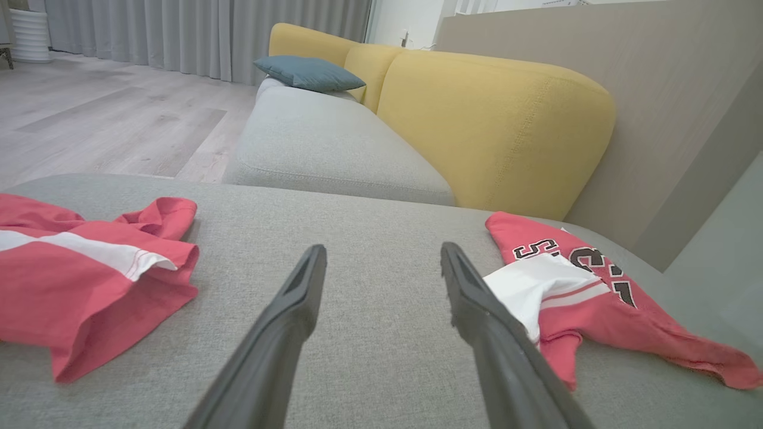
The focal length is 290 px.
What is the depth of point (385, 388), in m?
0.210
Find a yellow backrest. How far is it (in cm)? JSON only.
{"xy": [504, 120], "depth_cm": 68.2}
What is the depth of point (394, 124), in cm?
134.0
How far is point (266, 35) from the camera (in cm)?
307.5
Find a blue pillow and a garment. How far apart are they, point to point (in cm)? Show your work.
Blue pillow: pixel (308, 73), depth: about 153.8 cm
Garment: pixel (96, 274), depth: about 18.0 cm
Offset in the image plane: about 87.8 cm
Depth offset = 153.8 - 18.0 = 135.8 cm
Distance = sqrt(offset in the image plane^2 + depth offset^2) = sqrt(87.8^2 + 135.8^2) = 161.7 cm
